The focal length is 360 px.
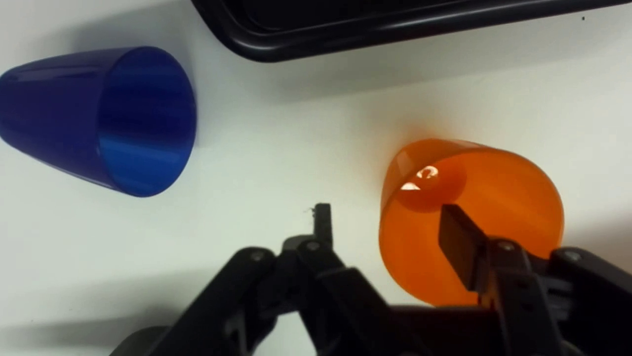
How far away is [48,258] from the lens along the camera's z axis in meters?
0.268

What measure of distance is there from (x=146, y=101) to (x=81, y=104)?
0.144 feet

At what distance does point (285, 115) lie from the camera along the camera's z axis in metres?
0.222

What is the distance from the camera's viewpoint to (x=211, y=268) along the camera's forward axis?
26.4 cm

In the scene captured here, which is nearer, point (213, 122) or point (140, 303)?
point (213, 122)

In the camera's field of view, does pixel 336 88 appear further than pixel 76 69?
Yes

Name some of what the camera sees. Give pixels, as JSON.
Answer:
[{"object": "cup", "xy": [523, 193]}]

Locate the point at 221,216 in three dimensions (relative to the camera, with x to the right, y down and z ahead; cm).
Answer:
(-6.6, 2.6, 24.9)

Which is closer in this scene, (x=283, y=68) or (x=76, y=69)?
(x=76, y=69)

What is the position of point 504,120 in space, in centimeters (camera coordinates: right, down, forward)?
(11.2, -3.5, 21.7)

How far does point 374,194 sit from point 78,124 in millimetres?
166

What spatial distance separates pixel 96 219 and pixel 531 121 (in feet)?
0.959

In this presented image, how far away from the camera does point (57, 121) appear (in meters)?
0.165

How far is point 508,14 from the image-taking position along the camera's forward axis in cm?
17.4

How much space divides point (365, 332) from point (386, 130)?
16.1 centimetres

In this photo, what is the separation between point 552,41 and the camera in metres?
0.201

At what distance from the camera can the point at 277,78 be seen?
215 mm

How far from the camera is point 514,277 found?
10.0 cm
